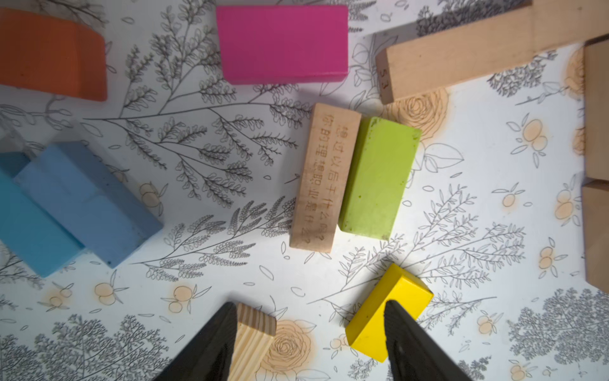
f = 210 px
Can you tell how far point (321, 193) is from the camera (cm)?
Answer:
About 12 cm
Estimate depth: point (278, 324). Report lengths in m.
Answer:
About 0.15 m
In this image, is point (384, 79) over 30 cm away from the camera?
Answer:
No
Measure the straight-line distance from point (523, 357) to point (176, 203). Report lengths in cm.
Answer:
About 28 cm
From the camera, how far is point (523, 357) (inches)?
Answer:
About 7 in
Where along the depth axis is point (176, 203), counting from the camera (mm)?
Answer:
About 126 mm
